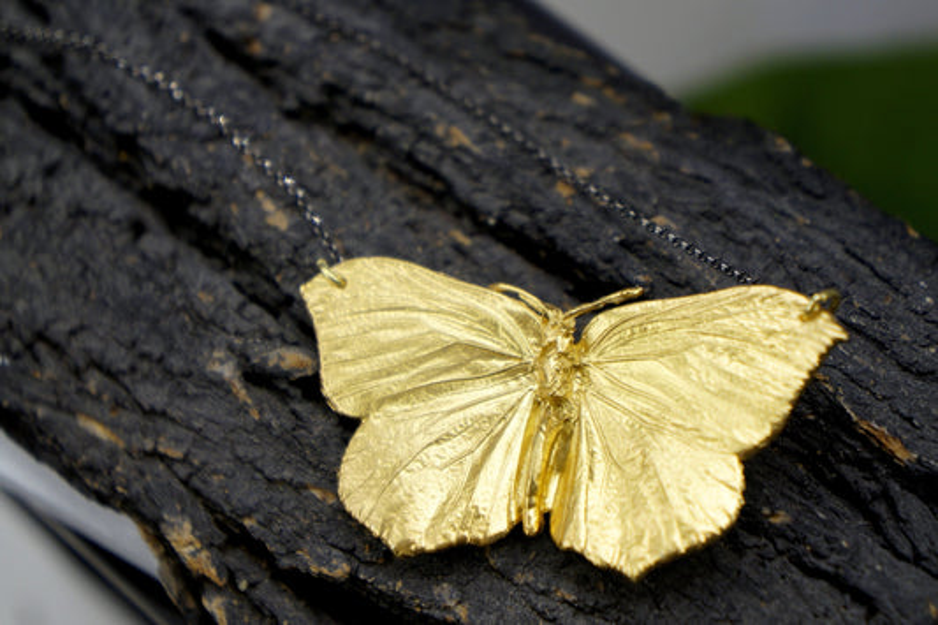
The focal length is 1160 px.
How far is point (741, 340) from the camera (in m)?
0.11
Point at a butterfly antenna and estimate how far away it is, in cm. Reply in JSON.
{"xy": [606, 301], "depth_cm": 12.6}
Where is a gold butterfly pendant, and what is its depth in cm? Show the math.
Position in the image: (555, 405)
Opposite edges: (322, 389), (787, 411)
Apparent size = √((787 − 322)² + (411 − 389)²) = 466 px
True size ≈ 4.7 cm
Depth = focal length × true size ÷ apparent size = 1160 × 4.7 ÷ 466 = 11.7 cm
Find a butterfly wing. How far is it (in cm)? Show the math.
Position in the image: (678, 418)
Opposite edges: (579, 548), (776, 291)
Apparent size = √((776 − 579)² + (548 − 291)²) = 324 px
True size ≈ 3.1 cm
Depth = focal length × true size ÷ apparent size = 1160 × 3.1 ÷ 324 = 11.1 cm
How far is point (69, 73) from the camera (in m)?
0.17
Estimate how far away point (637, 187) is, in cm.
14.4
